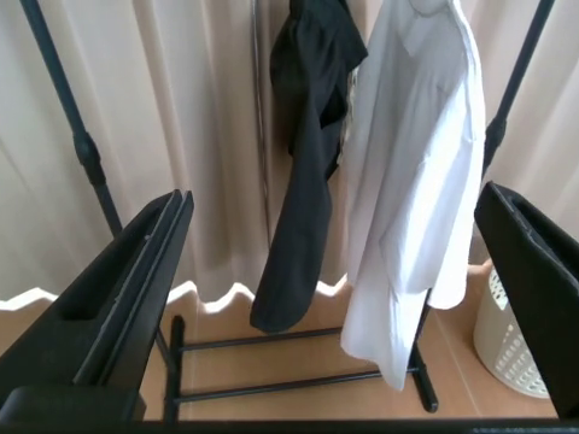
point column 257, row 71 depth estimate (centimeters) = 83.6
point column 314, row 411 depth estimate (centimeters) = 112.7
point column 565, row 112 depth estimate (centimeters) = 101.0
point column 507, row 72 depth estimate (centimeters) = 91.6
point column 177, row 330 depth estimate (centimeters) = 132.5
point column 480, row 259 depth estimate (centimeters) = 147.9
